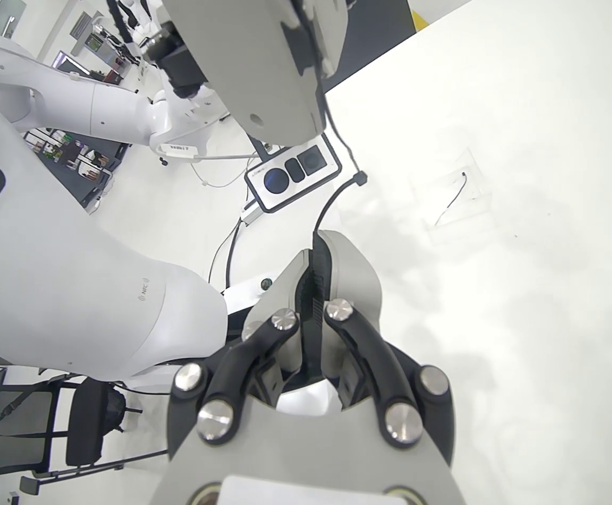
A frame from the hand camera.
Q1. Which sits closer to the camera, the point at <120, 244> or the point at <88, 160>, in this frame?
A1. point at <120, 244>

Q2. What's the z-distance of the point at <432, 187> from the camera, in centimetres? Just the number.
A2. 40.8

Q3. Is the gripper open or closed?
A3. Closed, or nearly so

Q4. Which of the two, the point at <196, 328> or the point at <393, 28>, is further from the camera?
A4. point at <393, 28>

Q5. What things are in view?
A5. Robot arms, a gripper, a white table, a socket panel, cables and a black chair

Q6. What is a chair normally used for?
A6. It is used for sitting on.

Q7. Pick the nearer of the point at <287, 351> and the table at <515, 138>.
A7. point at <287, 351>

